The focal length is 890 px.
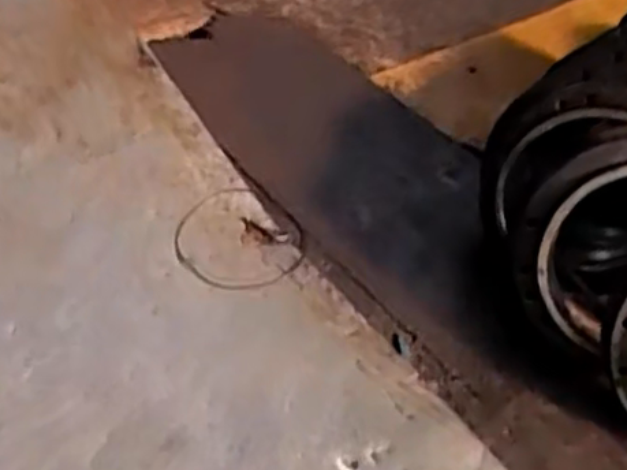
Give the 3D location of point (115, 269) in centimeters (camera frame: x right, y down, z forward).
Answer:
(-17.2, 3.0, 76.6)

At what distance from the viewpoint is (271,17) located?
1104 millimetres

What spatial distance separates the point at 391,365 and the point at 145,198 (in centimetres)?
27.1

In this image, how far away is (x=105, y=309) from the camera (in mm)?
739

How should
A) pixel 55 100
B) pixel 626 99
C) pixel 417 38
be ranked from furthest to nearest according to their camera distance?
pixel 417 38 → pixel 55 100 → pixel 626 99

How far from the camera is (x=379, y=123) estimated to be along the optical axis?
97.9cm

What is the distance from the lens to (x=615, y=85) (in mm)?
741

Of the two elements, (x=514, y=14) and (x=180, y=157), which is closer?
(x=180, y=157)

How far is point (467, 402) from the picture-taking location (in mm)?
700

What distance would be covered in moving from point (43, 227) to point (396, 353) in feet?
1.090

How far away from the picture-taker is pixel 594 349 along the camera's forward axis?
0.708 m

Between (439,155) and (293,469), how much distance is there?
410mm

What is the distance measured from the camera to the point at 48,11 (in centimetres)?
90.7

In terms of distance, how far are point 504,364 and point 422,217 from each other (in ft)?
0.639

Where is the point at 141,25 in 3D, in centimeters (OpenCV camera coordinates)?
(-20.2, -24.6, 103.0)

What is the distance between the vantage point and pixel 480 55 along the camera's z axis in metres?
1.087

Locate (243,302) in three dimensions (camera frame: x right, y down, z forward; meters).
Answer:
(-0.060, 0.058, 0.758)

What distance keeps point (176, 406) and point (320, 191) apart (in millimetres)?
321

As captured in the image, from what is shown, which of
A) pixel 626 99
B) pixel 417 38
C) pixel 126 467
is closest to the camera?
pixel 126 467

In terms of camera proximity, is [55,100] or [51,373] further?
[55,100]

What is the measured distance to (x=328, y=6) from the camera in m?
1.186

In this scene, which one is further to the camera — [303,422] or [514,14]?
[514,14]

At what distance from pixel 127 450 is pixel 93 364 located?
8.0 cm
